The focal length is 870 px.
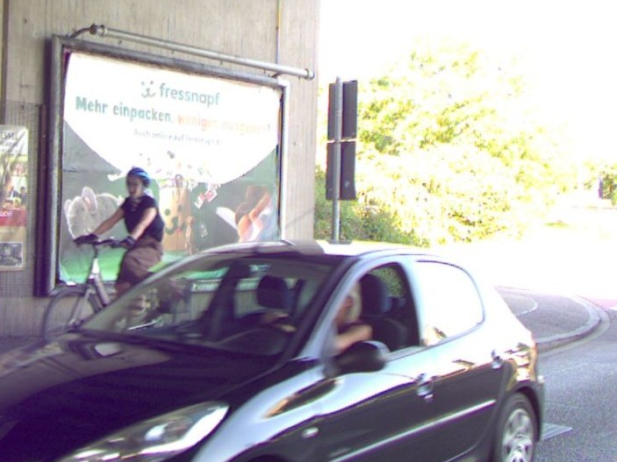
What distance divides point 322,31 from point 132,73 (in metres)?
3.91

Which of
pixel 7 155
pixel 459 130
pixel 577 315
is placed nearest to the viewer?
pixel 7 155

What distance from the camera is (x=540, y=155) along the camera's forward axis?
61796 millimetres

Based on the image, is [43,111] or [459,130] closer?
[43,111]

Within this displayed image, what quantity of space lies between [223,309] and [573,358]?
6558mm

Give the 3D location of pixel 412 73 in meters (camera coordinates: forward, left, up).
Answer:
(66.82, -7.33, 11.23)

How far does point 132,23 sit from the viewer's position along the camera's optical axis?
9.99m

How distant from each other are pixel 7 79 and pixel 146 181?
1962mm

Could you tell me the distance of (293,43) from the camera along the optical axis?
40.2ft

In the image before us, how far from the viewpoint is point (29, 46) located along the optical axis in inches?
349

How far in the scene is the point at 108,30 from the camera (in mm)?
8903

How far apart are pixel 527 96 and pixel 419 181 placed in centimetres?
2289

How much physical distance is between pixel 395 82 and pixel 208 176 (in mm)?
53469

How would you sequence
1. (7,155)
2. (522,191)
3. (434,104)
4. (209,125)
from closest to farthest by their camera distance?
(7,155)
(209,125)
(522,191)
(434,104)

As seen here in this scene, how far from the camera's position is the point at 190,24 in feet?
35.2

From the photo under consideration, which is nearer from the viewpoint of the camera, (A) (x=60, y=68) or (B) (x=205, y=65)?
(A) (x=60, y=68)

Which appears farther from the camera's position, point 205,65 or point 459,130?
point 459,130

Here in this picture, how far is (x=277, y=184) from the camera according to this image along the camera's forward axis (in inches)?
467

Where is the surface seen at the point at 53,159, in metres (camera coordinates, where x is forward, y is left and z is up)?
(9.02, 2.73, 0.74)

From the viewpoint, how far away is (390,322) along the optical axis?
16.0 feet

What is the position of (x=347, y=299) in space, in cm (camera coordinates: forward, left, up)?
(479, -19, -35)

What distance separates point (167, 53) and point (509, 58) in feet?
184

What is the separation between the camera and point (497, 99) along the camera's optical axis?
189 ft
